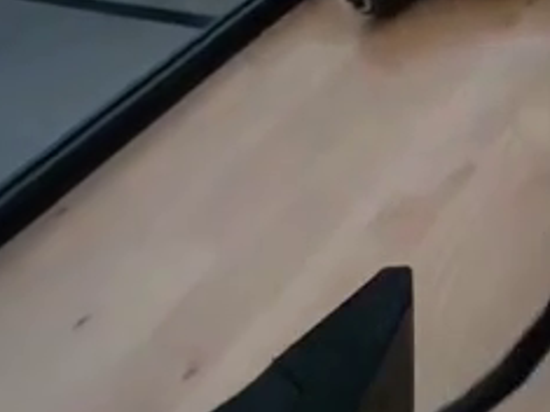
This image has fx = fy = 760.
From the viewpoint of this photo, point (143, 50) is 230.3 centimeters away.
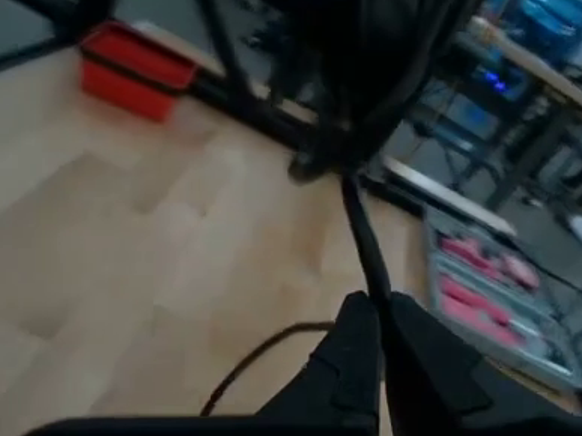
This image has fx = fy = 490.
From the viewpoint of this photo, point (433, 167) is 328.6 centimeters away.
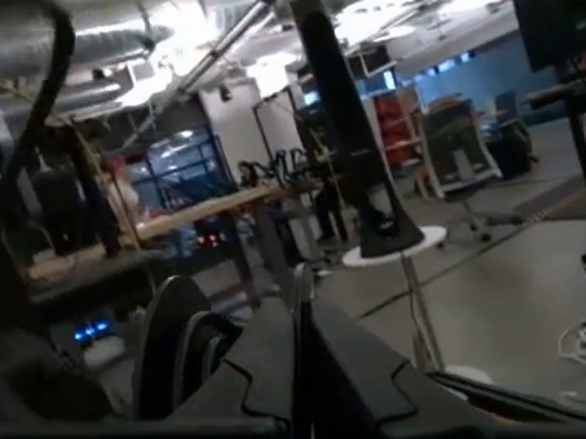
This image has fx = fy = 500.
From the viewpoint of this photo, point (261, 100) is 550.3 centimeters away.
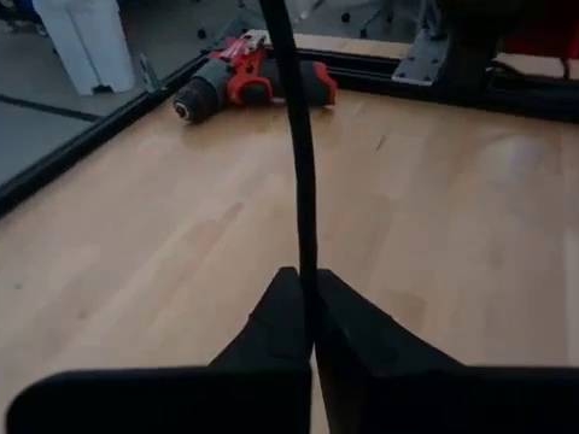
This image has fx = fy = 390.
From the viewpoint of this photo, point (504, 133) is 43.5 centimeters away.
